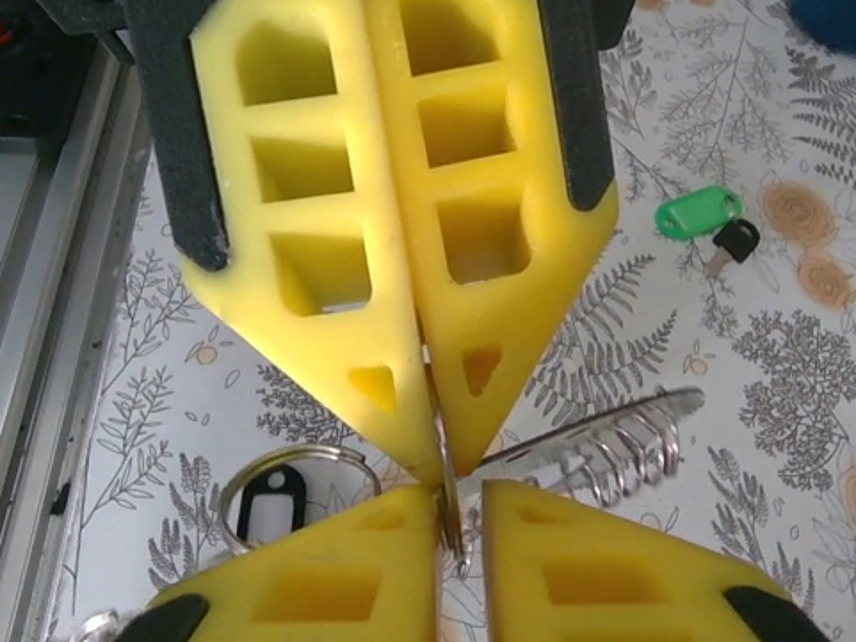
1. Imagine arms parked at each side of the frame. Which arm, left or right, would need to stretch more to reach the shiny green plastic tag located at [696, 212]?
Left.
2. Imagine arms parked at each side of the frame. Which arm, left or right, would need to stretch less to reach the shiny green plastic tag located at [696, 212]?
Right.
